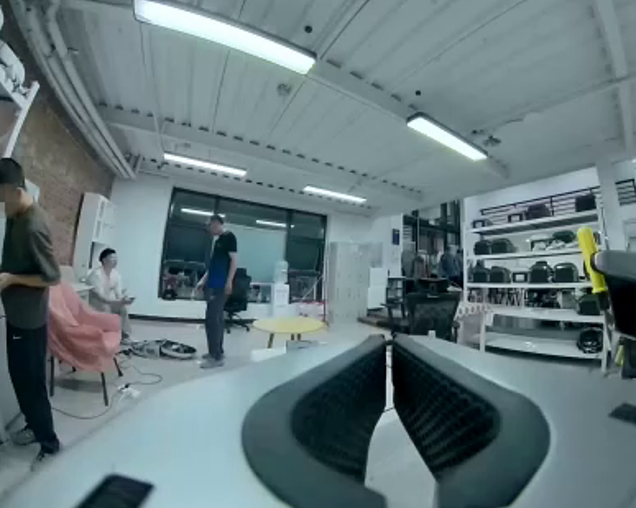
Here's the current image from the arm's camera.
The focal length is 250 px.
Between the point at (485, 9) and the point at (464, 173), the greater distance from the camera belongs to the point at (464, 173).
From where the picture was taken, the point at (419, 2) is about one hundred five centimetres away.
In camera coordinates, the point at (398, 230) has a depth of six hundred thirty centimetres.
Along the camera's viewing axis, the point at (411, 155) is three hundred thirty-three centimetres out.
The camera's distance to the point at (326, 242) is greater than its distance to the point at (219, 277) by three hundred twenty-one centimetres.
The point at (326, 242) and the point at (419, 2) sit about five hundred thirty-nine centimetres from each other.
